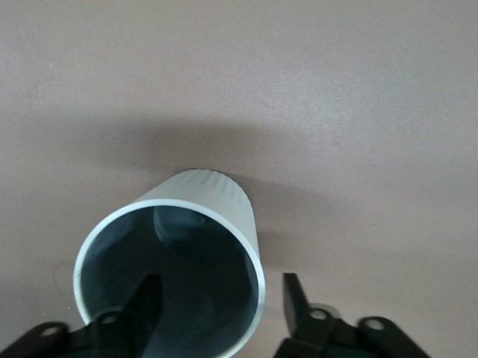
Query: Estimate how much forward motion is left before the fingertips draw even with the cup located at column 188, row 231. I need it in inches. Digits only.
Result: 1.9
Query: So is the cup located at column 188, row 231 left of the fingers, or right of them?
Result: left
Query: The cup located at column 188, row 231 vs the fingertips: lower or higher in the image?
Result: higher
